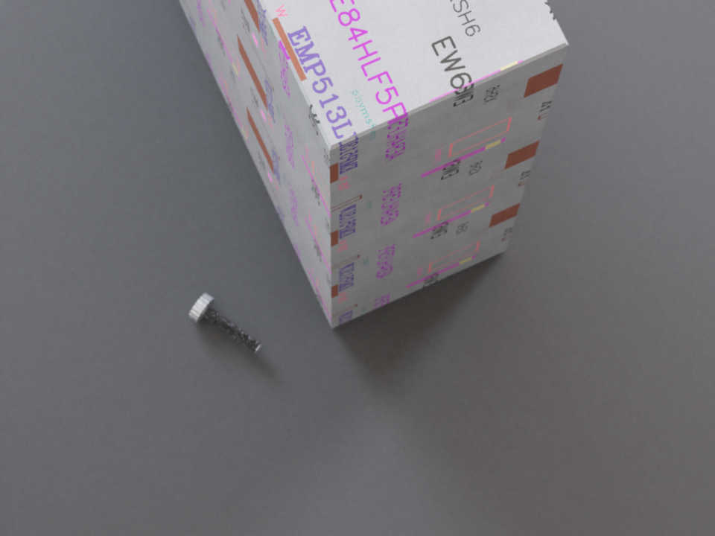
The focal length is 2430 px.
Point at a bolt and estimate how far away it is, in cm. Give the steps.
Pixel: (221, 322)
Endpoints: (195, 303), (258, 350)
Span in the image = sqrt((258 - 195)^2 + (350 - 303)^2) = 79 px
Physical span ≈ 2.5 cm
Depth = focal length * physical span / span in the image = 2430 * 2.5 / 79 = 76.9 cm
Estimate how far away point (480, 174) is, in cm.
67.2
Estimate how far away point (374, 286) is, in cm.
75.7
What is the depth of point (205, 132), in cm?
80.6
